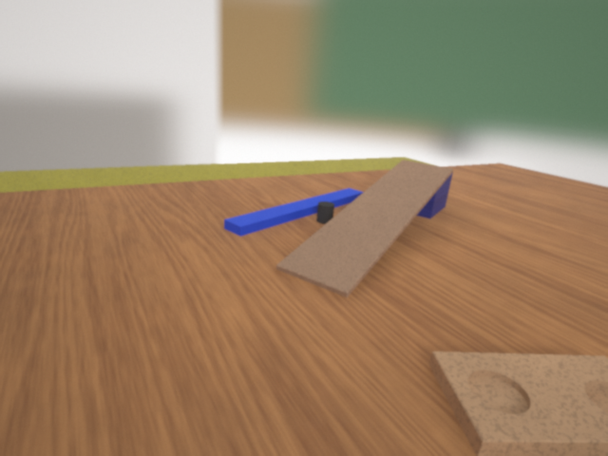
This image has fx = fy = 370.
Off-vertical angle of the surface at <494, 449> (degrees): 0
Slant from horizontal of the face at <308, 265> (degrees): 12
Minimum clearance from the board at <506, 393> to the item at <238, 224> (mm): 177
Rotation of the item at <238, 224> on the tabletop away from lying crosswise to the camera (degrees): 48
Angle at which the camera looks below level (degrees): 21
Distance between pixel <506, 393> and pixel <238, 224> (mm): 214
